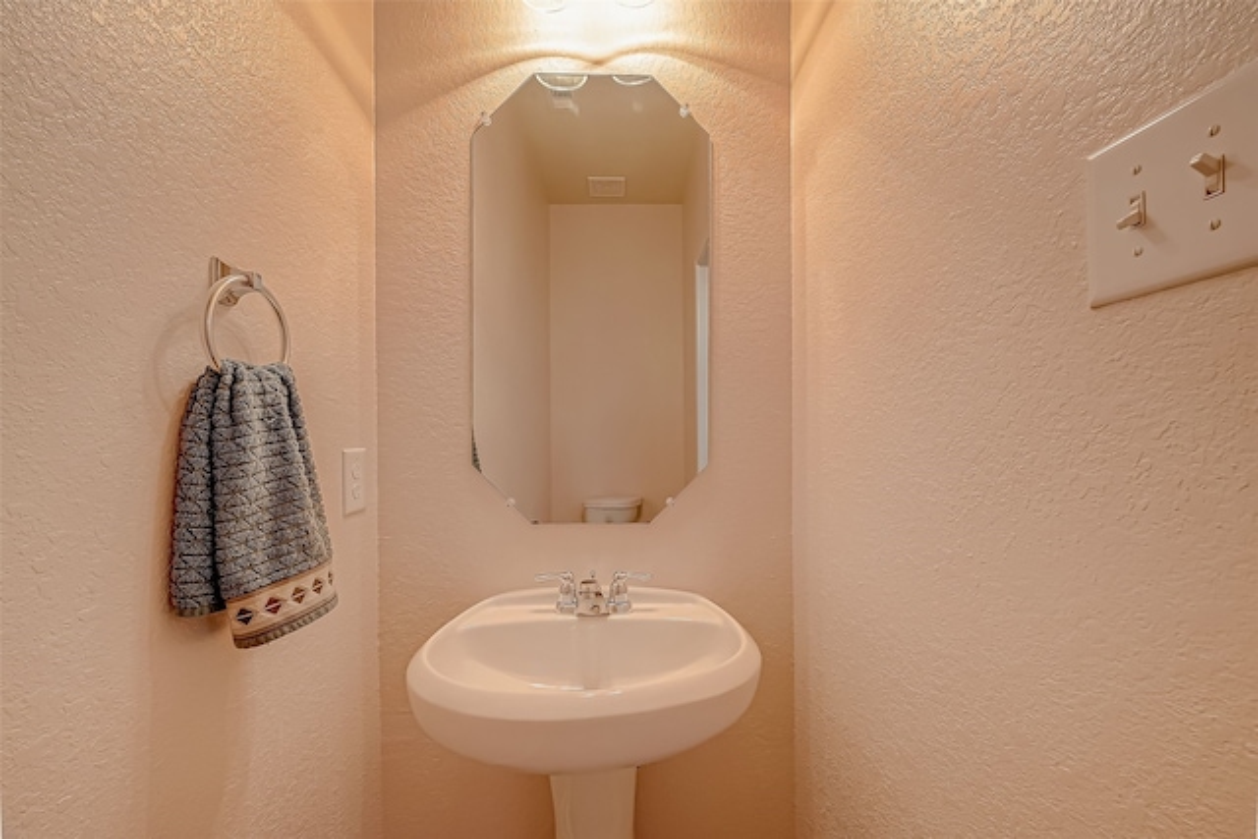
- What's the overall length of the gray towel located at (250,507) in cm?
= 34.3
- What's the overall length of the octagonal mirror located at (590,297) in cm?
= 85.0
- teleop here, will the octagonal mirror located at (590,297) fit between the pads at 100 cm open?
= Yes.
